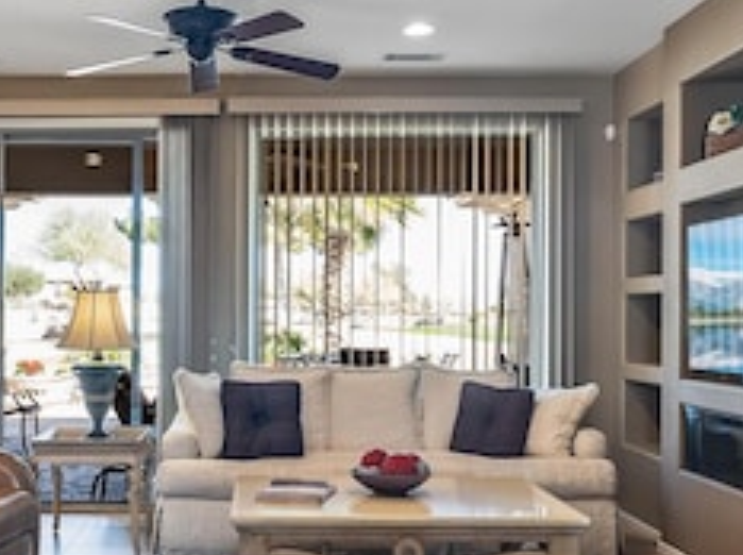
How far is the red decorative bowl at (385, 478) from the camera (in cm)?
416.4
